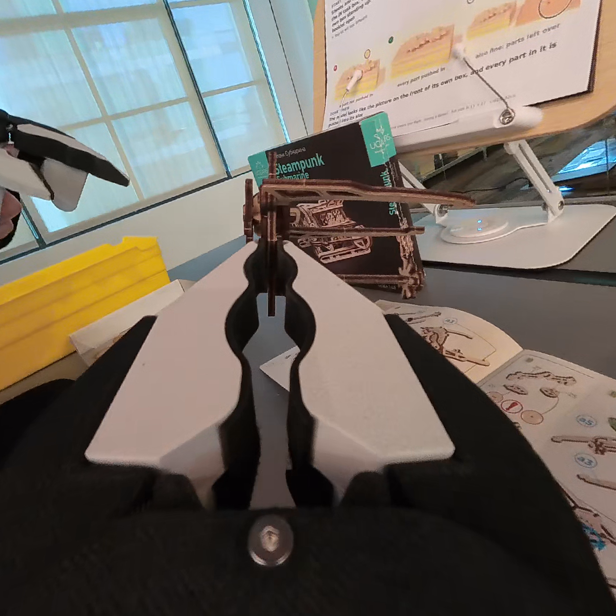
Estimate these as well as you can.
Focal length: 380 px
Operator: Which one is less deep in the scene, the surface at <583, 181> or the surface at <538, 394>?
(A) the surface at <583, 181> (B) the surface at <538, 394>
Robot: B
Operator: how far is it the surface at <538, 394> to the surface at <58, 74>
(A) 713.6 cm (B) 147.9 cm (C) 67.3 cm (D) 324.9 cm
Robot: D
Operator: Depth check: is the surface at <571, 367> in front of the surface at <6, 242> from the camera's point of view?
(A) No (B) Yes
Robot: B
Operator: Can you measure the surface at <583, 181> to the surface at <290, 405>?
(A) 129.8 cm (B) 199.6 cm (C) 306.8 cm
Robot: C
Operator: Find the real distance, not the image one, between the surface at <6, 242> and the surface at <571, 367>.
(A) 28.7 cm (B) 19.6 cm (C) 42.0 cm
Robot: C
